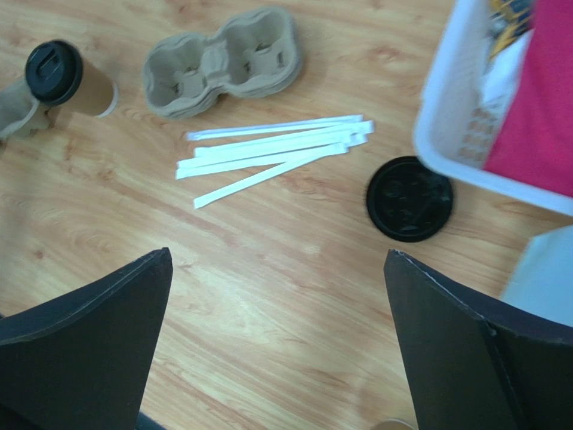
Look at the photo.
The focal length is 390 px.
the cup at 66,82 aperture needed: 8 centimetres
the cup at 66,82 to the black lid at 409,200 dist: 46 centimetres
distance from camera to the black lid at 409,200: 41 centimetres
